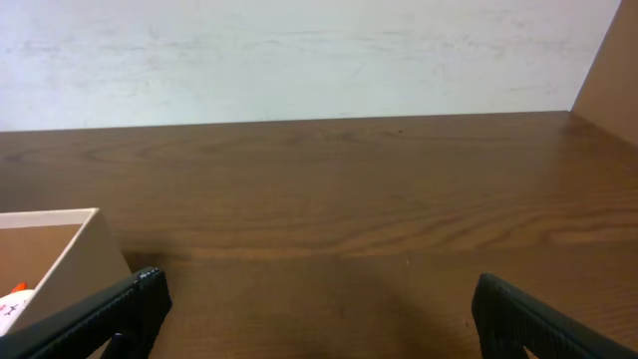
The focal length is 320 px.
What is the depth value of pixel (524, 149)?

20.2 in

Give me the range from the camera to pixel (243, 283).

11.9 in

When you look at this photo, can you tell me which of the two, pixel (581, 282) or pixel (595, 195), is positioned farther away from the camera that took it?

pixel (595, 195)

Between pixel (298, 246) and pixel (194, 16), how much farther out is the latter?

6.5 in

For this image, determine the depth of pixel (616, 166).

18.4 in

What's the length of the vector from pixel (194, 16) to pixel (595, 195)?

24.4 in

